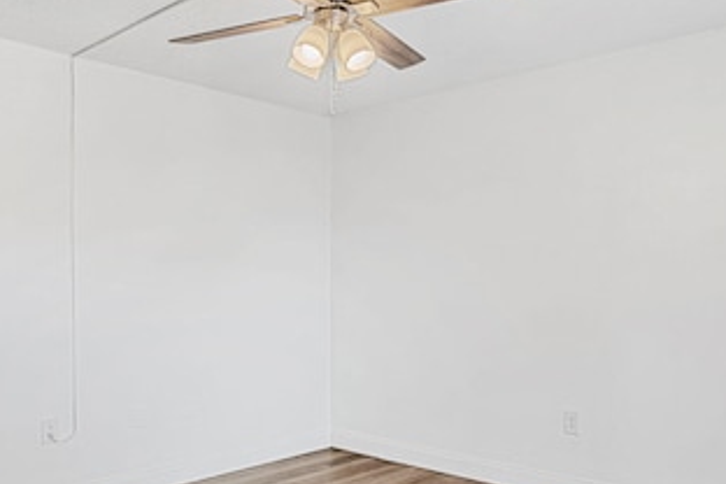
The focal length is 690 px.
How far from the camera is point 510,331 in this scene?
3.90m

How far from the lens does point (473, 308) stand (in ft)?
13.4

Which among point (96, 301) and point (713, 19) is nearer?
point (713, 19)

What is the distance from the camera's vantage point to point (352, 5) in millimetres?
2180

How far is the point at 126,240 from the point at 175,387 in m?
0.89

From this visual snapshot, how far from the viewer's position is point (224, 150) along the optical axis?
4.34 metres

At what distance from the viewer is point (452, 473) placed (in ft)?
13.4

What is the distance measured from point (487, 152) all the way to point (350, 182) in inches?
43.9

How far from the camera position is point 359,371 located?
4.68 m

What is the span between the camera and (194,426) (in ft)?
13.3

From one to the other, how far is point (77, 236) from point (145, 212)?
406 mm

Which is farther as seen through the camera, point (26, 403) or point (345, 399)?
point (345, 399)

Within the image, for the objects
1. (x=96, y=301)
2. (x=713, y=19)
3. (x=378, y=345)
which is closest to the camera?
(x=713, y=19)

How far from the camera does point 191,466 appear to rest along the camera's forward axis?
401 cm

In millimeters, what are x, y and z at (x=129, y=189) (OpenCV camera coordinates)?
(-1277, -275, 3883)

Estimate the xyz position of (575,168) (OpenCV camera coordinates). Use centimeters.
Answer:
(114, -38, 368)

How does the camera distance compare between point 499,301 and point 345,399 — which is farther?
point 345,399

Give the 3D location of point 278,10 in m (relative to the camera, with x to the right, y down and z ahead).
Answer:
(-0.36, -0.97, 3.04)

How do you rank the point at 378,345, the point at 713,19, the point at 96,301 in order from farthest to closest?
the point at 378,345, the point at 96,301, the point at 713,19

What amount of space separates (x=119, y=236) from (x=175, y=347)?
71 cm

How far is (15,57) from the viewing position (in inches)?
138

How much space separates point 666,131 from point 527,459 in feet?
6.16

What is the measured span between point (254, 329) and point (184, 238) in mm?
747
